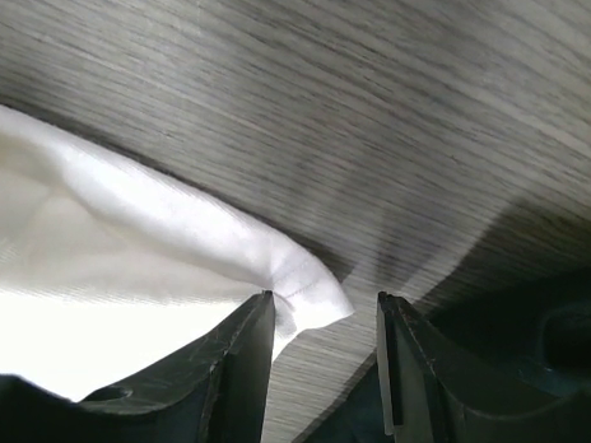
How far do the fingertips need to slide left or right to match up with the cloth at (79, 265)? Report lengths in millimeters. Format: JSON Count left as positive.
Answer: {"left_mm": 64}
